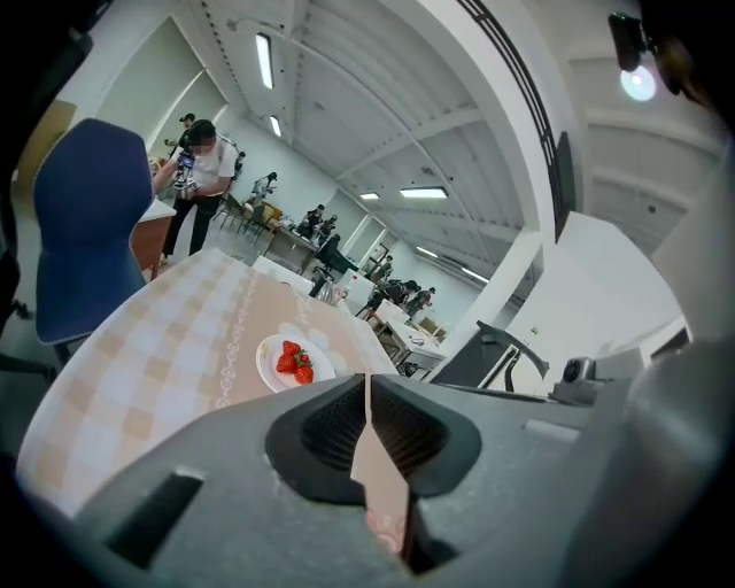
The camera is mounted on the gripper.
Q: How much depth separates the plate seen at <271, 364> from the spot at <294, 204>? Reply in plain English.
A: 4.0 metres behind.
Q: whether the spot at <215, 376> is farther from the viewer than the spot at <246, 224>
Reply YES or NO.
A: NO
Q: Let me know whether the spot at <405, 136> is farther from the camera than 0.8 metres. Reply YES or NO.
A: YES
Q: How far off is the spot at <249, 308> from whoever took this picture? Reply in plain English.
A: I'd say 0.3 metres.
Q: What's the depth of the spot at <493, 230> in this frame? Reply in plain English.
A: It's 2.5 metres away.
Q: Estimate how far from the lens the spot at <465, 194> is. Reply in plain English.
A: The depth is 2.3 metres.
